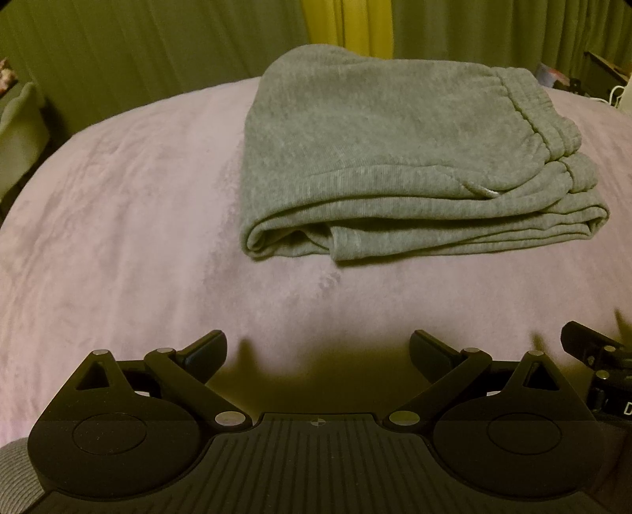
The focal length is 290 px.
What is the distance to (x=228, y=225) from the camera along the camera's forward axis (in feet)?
0.728

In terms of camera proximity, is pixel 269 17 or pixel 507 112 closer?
pixel 507 112

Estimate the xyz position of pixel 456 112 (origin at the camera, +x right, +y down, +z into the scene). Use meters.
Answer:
(0.121, -0.130, 0.214)

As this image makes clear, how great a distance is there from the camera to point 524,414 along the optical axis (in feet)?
0.171

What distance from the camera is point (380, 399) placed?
0.154 meters

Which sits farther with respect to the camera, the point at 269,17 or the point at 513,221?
the point at 269,17

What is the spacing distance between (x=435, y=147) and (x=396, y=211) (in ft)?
0.240

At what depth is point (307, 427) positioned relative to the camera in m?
0.059

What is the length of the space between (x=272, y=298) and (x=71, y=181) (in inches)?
15.97

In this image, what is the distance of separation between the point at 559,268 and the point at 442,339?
0.130 metres

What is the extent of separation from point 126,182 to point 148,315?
18.4cm

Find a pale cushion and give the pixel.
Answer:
[19, 118]

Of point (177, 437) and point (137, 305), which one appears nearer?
point (177, 437)

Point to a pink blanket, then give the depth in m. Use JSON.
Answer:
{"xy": [138, 218], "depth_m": 0.242}

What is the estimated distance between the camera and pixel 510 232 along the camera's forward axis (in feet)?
0.617

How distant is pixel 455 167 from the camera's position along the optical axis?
163 millimetres

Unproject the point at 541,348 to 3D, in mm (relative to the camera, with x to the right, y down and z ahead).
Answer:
(157, 60, 156)

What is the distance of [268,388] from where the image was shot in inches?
6.28

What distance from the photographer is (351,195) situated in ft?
0.511
